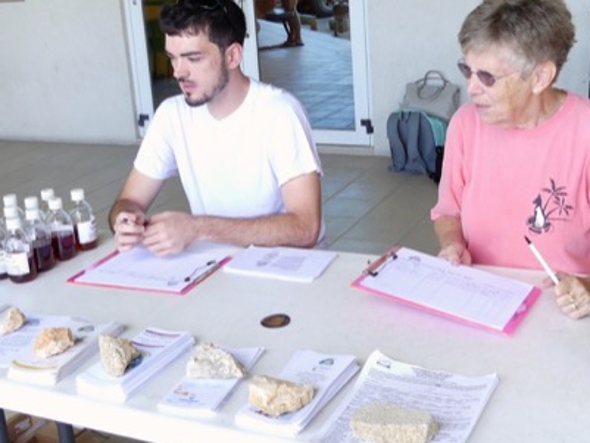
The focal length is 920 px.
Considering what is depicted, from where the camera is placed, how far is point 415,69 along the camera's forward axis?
224 inches

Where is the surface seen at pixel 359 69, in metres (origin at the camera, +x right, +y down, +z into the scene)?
(0.42, -0.98, 5.95)

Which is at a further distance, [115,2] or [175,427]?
[115,2]

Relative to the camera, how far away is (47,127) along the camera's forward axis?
720cm

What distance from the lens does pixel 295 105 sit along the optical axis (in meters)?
2.45

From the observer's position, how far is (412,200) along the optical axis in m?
4.97

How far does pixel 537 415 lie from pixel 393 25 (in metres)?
4.53

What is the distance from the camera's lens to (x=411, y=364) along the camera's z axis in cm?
157

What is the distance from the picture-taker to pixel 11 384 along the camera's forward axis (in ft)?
5.21

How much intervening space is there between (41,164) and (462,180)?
15.6 ft

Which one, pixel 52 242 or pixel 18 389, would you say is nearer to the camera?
pixel 18 389

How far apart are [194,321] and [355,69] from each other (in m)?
4.37

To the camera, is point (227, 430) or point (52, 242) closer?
point (227, 430)

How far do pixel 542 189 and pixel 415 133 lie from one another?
3359mm

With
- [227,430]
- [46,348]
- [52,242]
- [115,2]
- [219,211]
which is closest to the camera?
[227,430]

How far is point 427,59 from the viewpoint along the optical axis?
5.63 meters

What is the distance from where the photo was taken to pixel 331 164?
5.90 meters

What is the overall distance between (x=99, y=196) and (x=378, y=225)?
5.97 ft

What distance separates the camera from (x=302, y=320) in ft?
5.84

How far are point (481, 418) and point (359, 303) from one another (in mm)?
491

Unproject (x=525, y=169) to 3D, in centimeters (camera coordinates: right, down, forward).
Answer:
(52, -12, 210)

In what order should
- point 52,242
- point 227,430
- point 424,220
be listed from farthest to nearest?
point 424,220 > point 52,242 > point 227,430

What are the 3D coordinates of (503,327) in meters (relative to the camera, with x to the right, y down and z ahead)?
(0.37, 0.19, 1.65)
